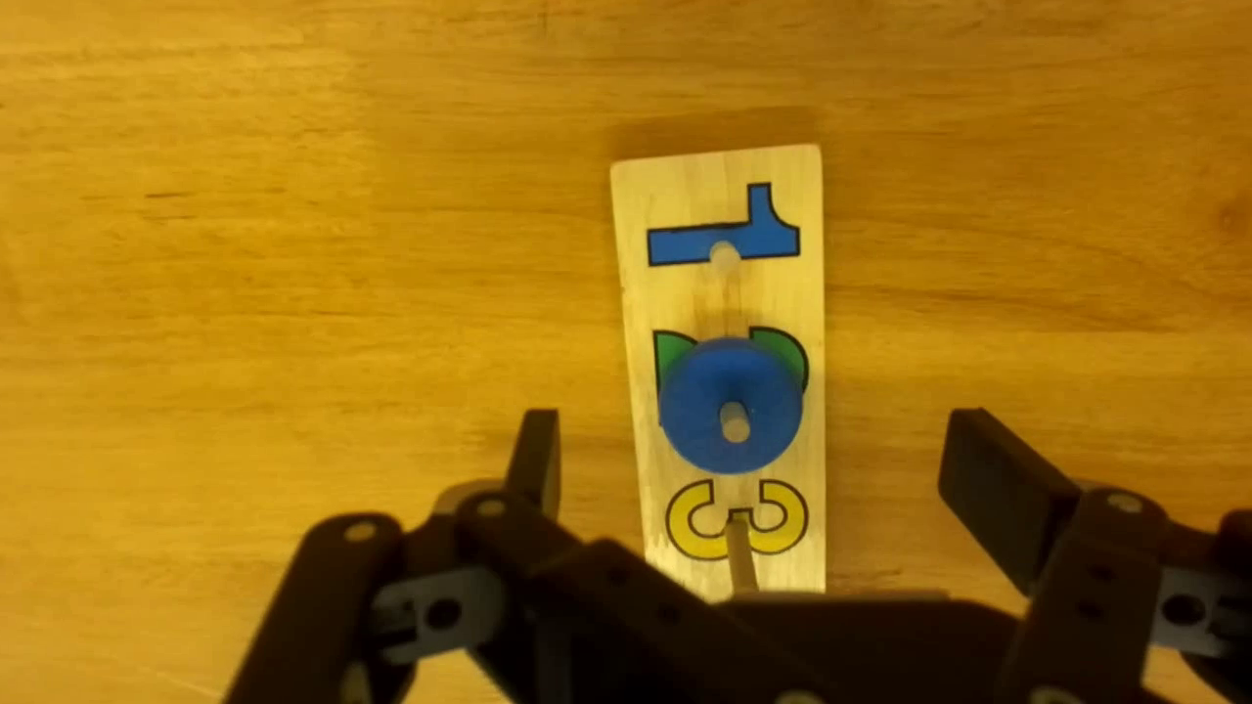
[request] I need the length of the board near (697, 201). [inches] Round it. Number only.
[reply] 4
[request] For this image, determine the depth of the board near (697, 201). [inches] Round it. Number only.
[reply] 7
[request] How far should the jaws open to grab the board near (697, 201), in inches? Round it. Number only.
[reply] 2
